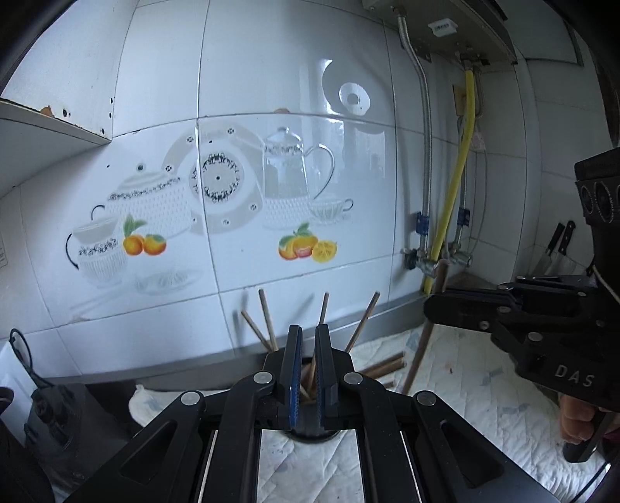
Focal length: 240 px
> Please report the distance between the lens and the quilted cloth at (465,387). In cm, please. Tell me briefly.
Close to 37 cm.
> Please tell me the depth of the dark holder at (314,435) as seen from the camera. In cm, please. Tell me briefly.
31 cm from the camera.
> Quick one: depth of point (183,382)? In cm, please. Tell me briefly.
Roughly 33 cm.
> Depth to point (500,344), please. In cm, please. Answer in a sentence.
The depth is 8 cm.
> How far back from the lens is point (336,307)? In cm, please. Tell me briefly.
Maybe 45 cm.
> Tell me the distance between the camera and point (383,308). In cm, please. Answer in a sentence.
Point (383,308) sits about 48 cm away.
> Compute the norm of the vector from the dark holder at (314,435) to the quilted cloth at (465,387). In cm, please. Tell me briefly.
Estimated: 32 cm.
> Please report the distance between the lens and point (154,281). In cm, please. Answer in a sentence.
It's about 29 cm away.
